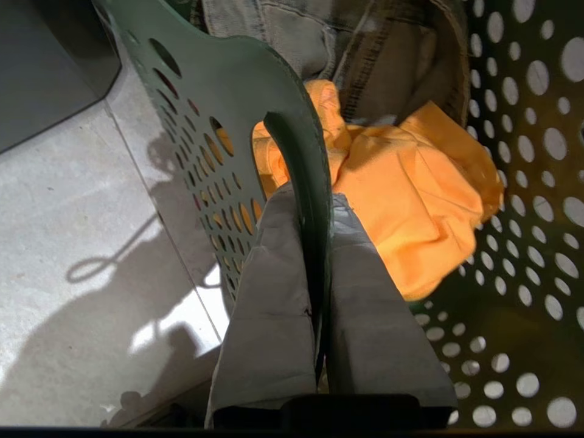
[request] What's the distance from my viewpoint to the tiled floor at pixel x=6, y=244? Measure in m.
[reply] Its depth is about 0.528 m.
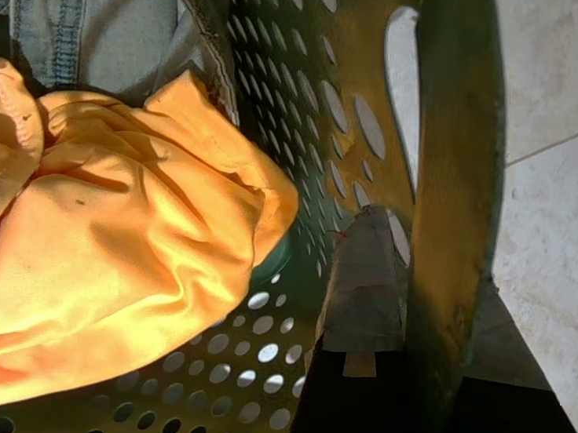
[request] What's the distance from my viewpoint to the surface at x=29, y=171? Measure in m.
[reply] Its depth is about 0.211 m.
